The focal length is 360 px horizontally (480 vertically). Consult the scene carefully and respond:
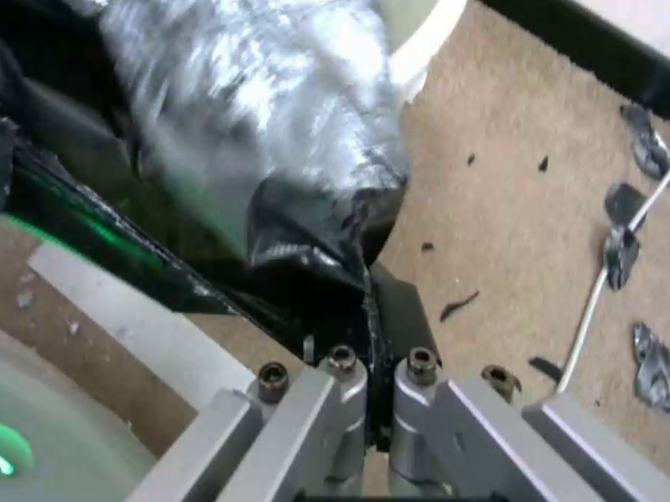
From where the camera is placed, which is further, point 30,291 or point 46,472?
point 30,291

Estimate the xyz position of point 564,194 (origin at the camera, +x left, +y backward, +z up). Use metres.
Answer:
(-0.315, -0.482, 0.058)

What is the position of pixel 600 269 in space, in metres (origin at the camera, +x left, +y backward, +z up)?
(-0.345, -0.453, -0.018)

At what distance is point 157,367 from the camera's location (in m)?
0.388

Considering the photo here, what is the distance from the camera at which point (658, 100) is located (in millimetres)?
525

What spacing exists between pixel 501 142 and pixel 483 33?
0.479ft

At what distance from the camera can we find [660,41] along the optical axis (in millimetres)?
485

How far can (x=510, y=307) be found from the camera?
0.431 m

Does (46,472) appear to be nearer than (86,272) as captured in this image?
Yes

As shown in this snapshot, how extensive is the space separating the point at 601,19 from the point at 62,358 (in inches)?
30.17

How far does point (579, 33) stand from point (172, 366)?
659 millimetres

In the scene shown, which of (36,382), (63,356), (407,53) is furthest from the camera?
(63,356)

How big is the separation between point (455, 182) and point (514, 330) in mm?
159

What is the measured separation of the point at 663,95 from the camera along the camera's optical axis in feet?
1.703

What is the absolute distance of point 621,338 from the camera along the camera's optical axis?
42.5 centimetres

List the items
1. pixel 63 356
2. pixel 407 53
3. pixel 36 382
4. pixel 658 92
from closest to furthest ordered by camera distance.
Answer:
1. pixel 407 53
2. pixel 36 382
3. pixel 63 356
4. pixel 658 92

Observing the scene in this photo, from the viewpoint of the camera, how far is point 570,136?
51.1 cm

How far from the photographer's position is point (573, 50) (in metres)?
0.543

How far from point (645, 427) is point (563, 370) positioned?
9.7 cm

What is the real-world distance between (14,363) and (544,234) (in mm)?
551

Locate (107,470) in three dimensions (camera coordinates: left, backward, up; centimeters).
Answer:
(15.2, -23.5, -11.0)

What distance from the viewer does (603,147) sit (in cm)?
51.1
